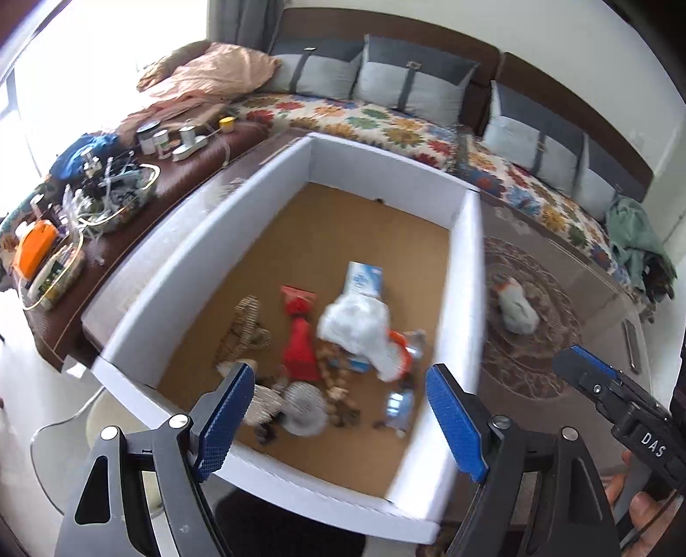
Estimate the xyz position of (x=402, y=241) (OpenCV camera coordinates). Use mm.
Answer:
(99, -62, 438)

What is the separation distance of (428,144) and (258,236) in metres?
0.834

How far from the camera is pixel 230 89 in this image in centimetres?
91.6

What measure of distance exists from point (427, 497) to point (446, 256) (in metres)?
0.370

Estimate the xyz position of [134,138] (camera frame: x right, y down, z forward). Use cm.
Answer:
(-73.9, -52.3, 63.9)

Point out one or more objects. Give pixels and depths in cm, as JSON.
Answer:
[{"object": "blue carton", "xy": [363, 280], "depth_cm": 34.5}, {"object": "white box", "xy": [192, 251], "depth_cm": 25.9}, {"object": "red pouch", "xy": [300, 342], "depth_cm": 27.9}]

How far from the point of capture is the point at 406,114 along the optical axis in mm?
1134

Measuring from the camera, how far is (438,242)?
1.478 feet

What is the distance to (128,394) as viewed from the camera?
0.150 m

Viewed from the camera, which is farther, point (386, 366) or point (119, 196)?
point (119, 196)

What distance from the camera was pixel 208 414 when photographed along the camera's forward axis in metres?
0.070

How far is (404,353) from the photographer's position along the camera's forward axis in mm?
279

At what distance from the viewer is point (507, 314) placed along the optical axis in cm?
35.1

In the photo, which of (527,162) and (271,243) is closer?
(271,243)

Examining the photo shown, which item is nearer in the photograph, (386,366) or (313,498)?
(313,498)

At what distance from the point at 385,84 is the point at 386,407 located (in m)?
1.397

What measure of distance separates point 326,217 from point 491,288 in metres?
0.311

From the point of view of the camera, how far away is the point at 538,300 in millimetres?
416
